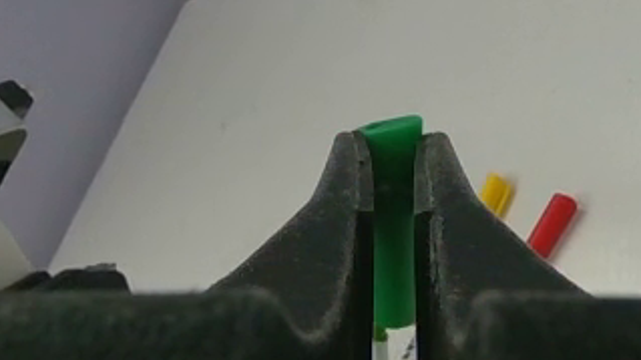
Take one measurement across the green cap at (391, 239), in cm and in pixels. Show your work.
Actual size ≈ 3.6 cm
Edge pixels: (391, 119), (391, 326)
Size in pixels = 326 − 119 = 207 px
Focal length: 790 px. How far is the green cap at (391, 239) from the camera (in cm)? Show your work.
Distance = focal length × actual size / size in pixels = 790 × 3.6 / 207 = 13.7 cm
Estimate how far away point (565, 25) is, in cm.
45.6
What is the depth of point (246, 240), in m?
0.56
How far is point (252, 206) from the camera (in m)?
0.58
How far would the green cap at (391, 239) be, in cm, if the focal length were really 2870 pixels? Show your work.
Distance = focal length × actual size / size in pixels = 2870 × 3.6 / 207 = 49.9 cm
